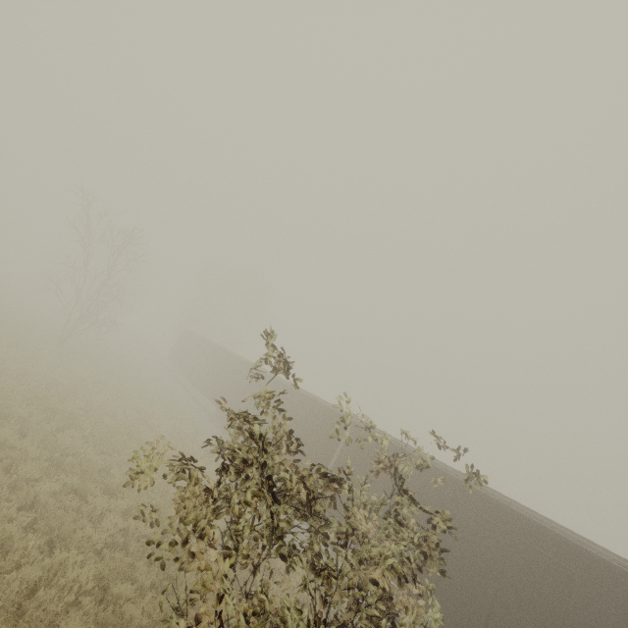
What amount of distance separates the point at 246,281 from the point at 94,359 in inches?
1044

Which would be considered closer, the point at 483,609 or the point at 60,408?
the point at 483,609

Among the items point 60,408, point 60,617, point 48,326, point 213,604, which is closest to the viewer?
point 213,604

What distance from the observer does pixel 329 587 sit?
11.4 feet

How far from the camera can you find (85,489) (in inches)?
338

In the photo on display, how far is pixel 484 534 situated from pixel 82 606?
9.59 m

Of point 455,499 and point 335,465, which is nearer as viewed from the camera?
point 455,499

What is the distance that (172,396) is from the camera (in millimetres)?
24438

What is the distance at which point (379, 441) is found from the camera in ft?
16.8

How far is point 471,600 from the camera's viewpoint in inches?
328

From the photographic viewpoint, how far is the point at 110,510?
8.48 meters

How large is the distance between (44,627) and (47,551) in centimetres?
215

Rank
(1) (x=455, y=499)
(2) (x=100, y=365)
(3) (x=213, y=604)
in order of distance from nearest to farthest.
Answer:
(3) (x=213, y=604), (1) (x=455, y=499), (2) (x=100, y=365)

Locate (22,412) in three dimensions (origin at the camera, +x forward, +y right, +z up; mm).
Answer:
(10555, -9813, -3315)

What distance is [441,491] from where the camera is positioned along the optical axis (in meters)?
10.1

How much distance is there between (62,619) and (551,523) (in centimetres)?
1136

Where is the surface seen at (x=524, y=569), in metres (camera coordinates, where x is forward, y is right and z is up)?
(7.98, 5.35, -6.50)

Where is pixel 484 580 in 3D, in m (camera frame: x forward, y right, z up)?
(8.37, 4.54, -7.10)

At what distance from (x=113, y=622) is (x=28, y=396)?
10.2 meters

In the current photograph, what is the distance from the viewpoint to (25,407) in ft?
36.3

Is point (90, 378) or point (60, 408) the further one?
point (90, 378)

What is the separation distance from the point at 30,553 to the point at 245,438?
5.79 meters
